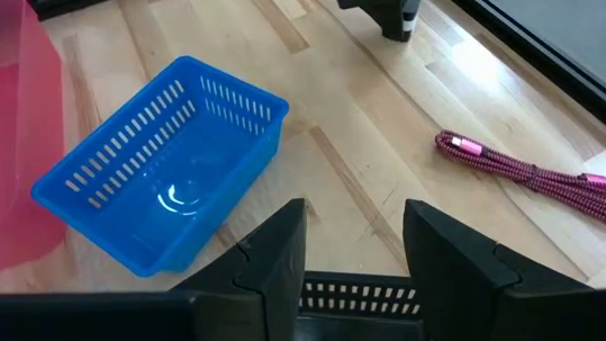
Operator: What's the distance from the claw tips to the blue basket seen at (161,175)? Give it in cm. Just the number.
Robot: 25.2
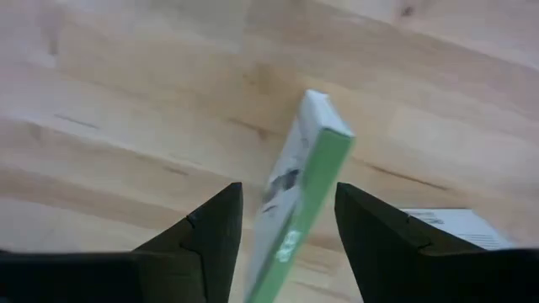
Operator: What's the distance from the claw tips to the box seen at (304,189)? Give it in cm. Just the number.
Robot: 0.8
